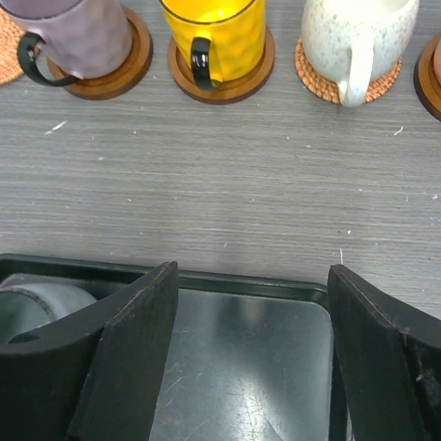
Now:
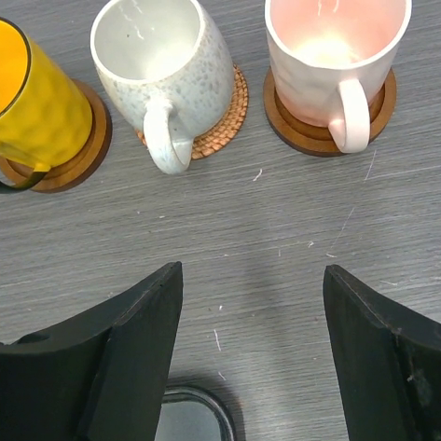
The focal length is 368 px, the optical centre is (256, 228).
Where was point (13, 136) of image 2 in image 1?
[225, 40]
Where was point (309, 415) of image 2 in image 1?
hidden
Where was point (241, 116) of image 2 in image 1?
[393, 78]
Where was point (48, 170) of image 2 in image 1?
[221, 81]
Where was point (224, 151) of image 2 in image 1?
[372, 104]
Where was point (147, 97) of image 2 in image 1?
[357, 34]
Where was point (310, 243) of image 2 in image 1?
[435, 196]
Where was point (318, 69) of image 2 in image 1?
out of view
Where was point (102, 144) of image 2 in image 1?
[267, 72]
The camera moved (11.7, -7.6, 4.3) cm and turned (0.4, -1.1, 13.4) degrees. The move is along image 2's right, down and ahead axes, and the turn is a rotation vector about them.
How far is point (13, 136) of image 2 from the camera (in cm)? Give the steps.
Same point in image 1: (225, 40)
Lens distortion: small
With the camera's turn undone = (225, 40) rotated by (-0.4, 1.1, -13.4) degrees = (190, 55)
Parallax in x = 190 - 13 = 177 px
Pixels from centre = 190 - 256 = -66 px
Depth = (focal length * move right - pixels from centre * move ahead) / parallax = (368 * 11.7 - (-66) * 4.3) / 177 = (4305.6 - (-283.8)) / 177 = 4589.4 / 177 = 25.9 cm
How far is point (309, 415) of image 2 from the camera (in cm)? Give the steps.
Same point in image 1: hidden, so can't triangulate
Estimated depth ≈ 26.5 cm
